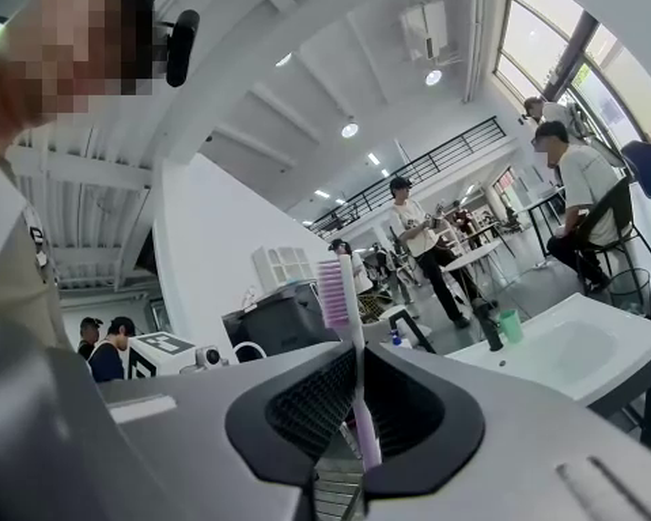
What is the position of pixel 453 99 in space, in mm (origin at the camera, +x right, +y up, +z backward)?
(4051, 5372, -4826)

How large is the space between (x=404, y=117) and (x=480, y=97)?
2.71m

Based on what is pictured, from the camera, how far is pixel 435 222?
1773 mm

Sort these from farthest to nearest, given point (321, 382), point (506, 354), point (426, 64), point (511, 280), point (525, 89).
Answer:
point (426, 64)
point (525, 89)
point (511, 280)
point (506, 354)
point (321, 382)

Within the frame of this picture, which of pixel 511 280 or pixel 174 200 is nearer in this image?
pixel 174 200

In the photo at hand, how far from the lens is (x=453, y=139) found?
5.00 m

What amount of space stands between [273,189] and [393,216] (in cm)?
719.4

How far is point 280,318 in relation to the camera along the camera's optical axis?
1397mm

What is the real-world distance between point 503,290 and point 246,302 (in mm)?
2639

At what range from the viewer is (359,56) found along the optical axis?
395.6 cm

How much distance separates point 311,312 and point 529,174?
691.0 cm

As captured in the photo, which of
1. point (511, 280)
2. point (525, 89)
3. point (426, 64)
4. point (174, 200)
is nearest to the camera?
point (174, 200)

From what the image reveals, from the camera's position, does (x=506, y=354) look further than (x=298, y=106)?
No

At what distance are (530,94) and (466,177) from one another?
9.805 feet

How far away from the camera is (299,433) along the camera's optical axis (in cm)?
7.4

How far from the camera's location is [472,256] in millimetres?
1346

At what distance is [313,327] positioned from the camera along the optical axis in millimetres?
1386

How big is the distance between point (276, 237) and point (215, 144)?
3950 millimetres

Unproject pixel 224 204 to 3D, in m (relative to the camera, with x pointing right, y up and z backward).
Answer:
(-1.550, 0.821, -3.004)

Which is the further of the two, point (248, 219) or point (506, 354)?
point (248, 219)

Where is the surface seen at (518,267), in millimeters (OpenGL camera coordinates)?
(2675, -144, -2125)

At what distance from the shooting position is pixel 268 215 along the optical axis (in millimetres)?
3785

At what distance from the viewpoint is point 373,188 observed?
23.019 ft
